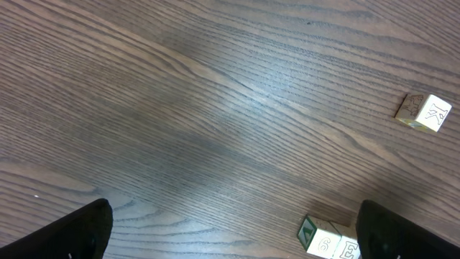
Toward the cube @ (347, 243): must the block @ (424, 110) shift left or right in the frame? Left.
To reach the block @ (424, 110), which vertical direction in the picture must the cube @ (347, 243) travel? Up.
Would the gripper's fingertips be past the cube @ (347, 243) after a 19 cm push forward? True or false? True.
